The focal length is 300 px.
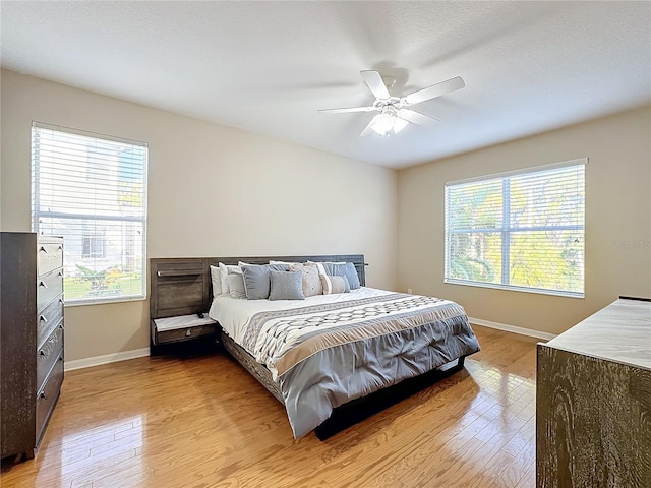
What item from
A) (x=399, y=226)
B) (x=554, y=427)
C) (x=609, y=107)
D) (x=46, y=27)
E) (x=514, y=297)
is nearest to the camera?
(x=554, y=427)

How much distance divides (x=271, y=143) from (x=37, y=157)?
7.97ft

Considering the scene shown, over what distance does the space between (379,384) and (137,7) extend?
2926 mm

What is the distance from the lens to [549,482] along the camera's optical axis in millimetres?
974

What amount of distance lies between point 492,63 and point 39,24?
3.29 metres

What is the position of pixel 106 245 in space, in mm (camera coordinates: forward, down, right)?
(3082, 16, -2242)

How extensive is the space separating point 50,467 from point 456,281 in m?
4.95

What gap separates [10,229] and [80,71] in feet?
4.86

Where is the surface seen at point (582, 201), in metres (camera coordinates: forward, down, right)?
(3.64, -0.51, 3.10)

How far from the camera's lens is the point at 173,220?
3.42 meters

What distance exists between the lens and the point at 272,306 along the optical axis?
2.90m

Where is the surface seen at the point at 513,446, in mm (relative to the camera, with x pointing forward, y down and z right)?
(1852, 1247, 1153)

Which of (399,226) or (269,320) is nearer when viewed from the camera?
(269,320)

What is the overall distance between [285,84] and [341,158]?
231 centimetres

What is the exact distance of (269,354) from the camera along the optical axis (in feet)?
7.03

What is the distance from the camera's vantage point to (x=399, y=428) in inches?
79.5

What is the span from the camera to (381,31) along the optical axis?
6.75ft

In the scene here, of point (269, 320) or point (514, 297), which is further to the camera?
point (514, 297)

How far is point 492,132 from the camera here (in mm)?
3879

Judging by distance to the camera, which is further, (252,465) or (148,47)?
(148,47)

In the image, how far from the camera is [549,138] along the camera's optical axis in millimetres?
3863

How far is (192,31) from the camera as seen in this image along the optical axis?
2.08 m

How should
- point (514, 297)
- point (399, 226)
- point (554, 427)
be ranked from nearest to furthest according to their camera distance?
point (554, 427) → point (514, 297) → point (399, 226)
